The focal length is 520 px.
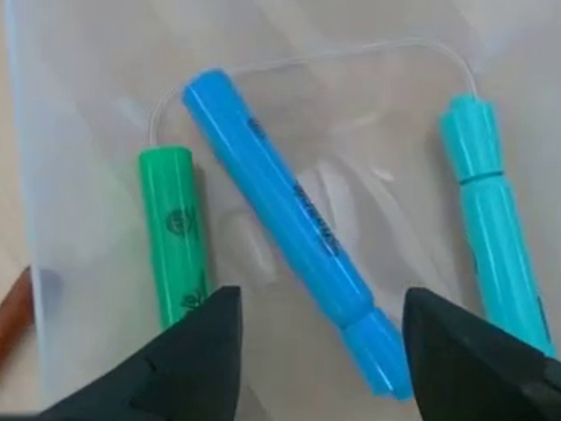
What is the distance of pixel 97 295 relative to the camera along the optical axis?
17.5 centimetres

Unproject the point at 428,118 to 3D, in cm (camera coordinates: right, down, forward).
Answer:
(5.2, -3.2, 18.8)

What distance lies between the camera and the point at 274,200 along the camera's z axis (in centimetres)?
16.0

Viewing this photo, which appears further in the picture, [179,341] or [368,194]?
[368,194]

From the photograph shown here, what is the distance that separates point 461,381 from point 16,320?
0.148 m

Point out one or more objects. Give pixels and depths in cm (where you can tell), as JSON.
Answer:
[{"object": "clear bin", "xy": [63, 137]}, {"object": "blue marker", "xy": [281, 228], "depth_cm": 16.0}]

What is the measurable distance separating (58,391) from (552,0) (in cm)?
22.3

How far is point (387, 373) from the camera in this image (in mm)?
151

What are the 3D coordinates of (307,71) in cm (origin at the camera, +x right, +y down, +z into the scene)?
(1.0, -5.0, 19.3)

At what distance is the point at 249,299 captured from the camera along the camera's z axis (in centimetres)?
17.6

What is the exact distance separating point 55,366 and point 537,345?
151 millimetres

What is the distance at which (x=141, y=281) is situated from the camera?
0.579ft

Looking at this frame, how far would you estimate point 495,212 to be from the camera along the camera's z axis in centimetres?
16.0

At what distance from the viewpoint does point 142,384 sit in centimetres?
6.7

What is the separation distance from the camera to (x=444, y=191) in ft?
0.595

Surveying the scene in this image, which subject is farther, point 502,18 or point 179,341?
point 502,18

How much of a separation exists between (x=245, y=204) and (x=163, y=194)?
0.097ft
